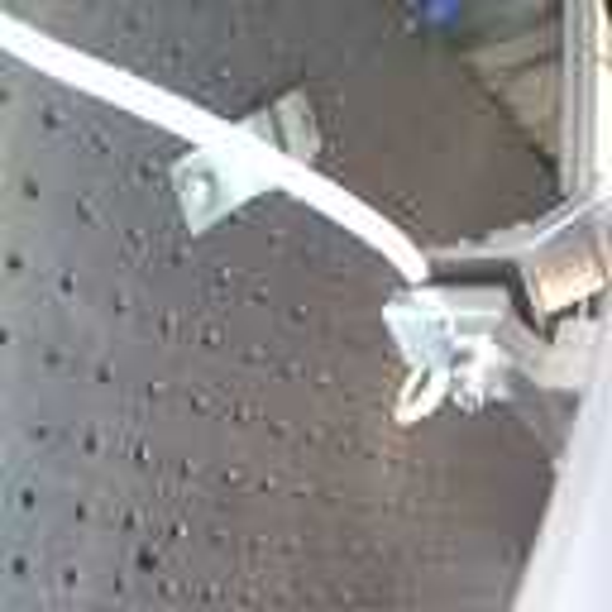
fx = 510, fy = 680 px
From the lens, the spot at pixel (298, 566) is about 288mm away.
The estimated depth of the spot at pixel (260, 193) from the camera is 268mm.
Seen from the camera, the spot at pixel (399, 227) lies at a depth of 332mm.
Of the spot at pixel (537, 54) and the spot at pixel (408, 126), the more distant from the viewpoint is the spot at pixel (537, 54).
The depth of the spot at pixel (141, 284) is 230mm.
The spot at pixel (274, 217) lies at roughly 274mm from the camera.
